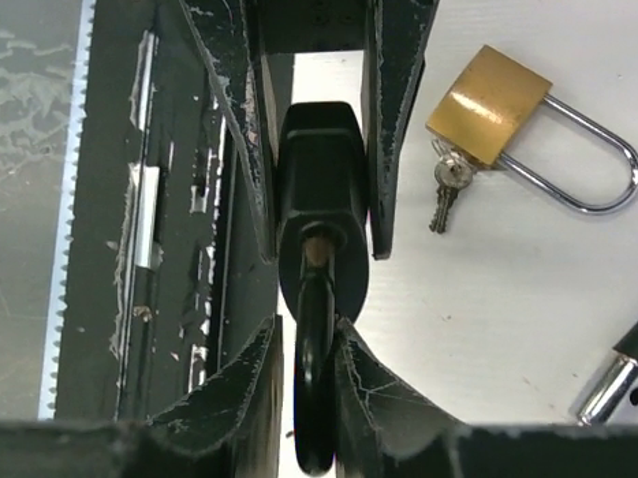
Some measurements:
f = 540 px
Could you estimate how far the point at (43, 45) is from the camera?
The camera is 41 centimetres from the point at (43, 45).
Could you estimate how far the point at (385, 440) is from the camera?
The camera is 7 centimetres from the point at (385, 440).
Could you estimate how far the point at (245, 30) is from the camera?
The camera is 14 centimetres from the point at (245, 30).
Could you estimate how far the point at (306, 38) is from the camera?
The camera is 19 centimetres from the point at (306, 38).
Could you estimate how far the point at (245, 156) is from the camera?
The camera is 15 centimetres from the point at (245, 156).
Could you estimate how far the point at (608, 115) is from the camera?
The camera is 30 centimetres from the point at (608, 115).
